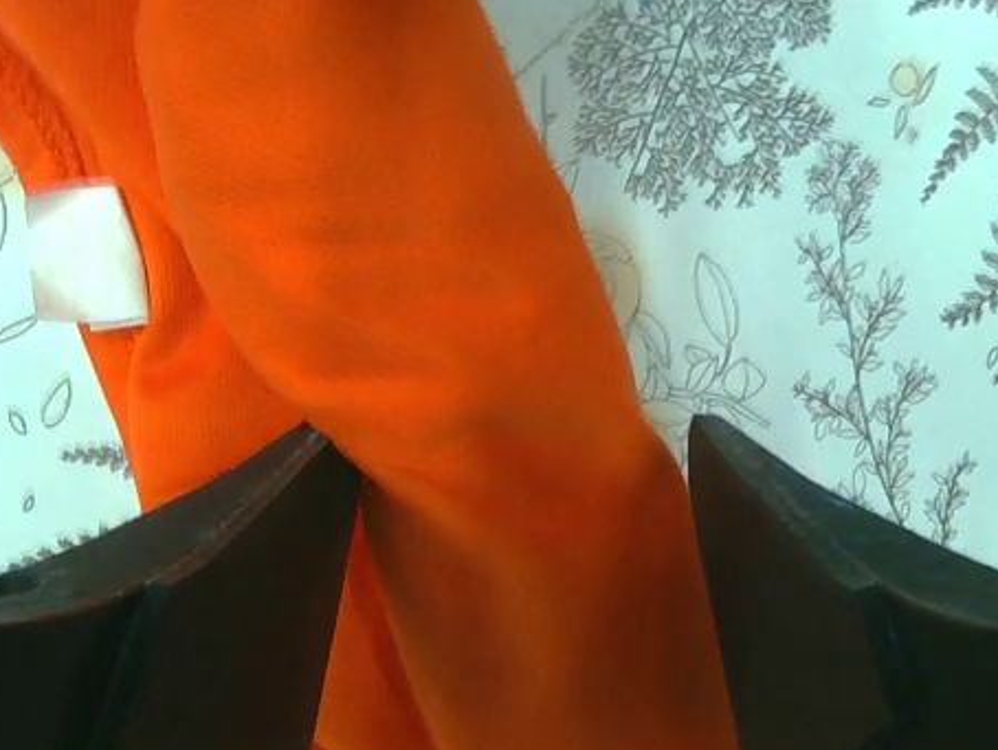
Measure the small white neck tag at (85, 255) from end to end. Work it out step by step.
True span ≈ 2.6 cm
Opposite edges: (76, 184), (95, 328)
Apparent span = sqrt((95 - 76)^2 + (328 - 184)^2) = 145 px
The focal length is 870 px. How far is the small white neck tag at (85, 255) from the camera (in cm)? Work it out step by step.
Distance from the camera = focal length * true span / apparent span = 870 * 2.6 / 145 = 15.6 cm
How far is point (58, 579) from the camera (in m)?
0.076
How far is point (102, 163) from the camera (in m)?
0.154
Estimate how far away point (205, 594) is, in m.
0.082
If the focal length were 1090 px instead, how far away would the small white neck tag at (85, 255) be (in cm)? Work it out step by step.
Distance from the camera = focal length * true span / apparent span = 1090 * 2.6 / 145 = 19.5 cm
